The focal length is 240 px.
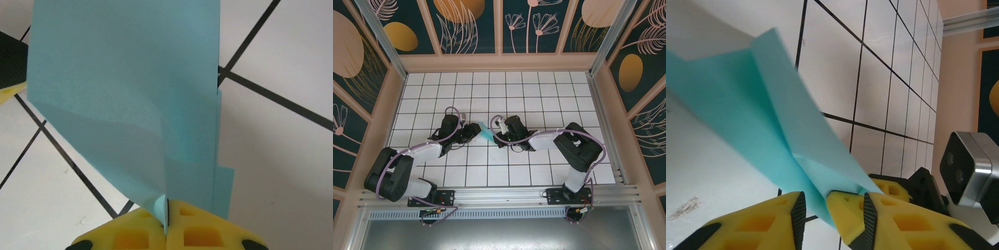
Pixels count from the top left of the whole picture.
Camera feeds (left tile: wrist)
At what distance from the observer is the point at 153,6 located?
0.524 feet

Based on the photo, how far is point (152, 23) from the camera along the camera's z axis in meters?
0.156

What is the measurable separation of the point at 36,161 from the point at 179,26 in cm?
13.9

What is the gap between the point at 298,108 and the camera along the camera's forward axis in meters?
0.110

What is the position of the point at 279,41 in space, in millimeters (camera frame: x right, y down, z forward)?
(57, -42, 122)

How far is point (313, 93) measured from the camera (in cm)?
10.9

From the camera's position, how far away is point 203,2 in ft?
0.485

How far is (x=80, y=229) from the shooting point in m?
0.141

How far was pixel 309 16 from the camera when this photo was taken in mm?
119

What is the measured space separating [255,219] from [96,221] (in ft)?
0.287

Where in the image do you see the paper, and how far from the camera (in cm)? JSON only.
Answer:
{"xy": [125, 81], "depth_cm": 15.0}

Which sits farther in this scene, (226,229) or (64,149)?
(64,149)

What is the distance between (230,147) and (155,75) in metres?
0.062

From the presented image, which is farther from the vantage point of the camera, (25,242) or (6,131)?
(6,131)

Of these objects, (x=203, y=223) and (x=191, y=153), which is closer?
(x=203, y=223)

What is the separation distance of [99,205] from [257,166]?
91 mm

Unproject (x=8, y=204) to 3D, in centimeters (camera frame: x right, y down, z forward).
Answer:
(-11.8, 5.9, 17.4)

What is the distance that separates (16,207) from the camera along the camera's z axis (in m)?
0.170
